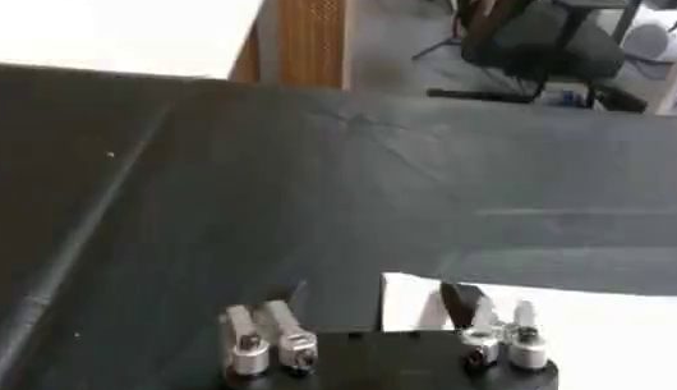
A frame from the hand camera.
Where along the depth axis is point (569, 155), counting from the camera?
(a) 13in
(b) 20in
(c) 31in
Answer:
(a) 13in
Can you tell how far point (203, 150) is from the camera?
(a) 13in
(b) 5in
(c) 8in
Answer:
(a) 13in
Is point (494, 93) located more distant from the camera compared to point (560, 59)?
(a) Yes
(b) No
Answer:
(a) Yes
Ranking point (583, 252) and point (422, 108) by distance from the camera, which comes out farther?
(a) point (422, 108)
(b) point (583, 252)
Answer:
(a) point (422, 108)
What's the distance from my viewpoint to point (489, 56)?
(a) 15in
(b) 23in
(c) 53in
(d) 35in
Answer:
(c) 53in
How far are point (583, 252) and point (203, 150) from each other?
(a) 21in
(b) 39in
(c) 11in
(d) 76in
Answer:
(c) 11in
